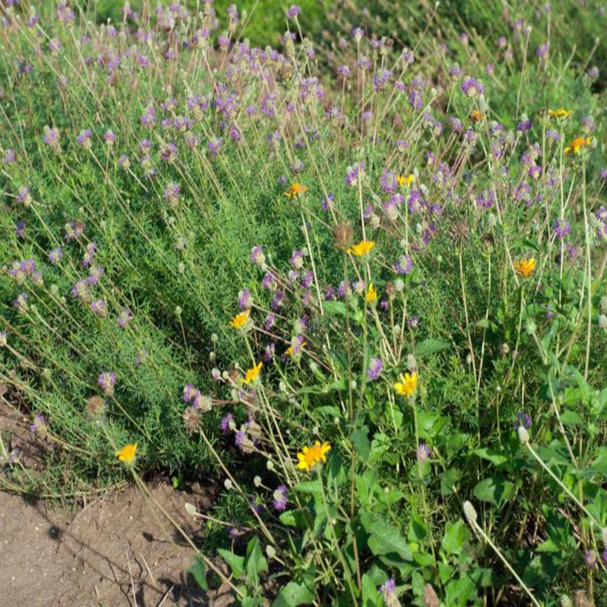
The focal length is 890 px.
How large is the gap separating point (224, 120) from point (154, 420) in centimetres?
146

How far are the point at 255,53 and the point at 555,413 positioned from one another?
214 cm

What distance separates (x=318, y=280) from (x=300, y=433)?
1.59ft

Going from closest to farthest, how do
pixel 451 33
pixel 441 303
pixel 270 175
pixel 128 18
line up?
pixel 441 303 < pixel 270 175 < pixel 451 33 < pixel 128 18

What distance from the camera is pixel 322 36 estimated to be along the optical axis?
6.46 m

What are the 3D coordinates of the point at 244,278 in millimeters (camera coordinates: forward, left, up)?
(2930, 195, 83)

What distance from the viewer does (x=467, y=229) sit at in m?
2.82

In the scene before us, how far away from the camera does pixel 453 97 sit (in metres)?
4.68

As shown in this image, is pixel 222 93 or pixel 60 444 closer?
pixel 60 444

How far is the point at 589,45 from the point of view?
17.7ft

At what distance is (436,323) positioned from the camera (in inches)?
101

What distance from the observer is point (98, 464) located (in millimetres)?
2725

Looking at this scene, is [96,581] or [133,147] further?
[133,147]

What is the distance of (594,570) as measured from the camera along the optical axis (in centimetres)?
205

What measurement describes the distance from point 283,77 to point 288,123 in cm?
150

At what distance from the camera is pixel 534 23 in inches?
218

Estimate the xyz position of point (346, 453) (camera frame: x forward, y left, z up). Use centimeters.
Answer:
(239, -12, -40)

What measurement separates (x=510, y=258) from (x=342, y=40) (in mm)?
2885

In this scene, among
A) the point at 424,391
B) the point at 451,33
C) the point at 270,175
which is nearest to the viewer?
the point at 424,391

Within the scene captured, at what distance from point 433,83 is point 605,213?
3.04 m

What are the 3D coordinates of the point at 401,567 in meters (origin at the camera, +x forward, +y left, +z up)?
(2.05, -0.23, -0.61)

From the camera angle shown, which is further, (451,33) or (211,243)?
(451,33)

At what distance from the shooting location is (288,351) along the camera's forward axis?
2.34 m
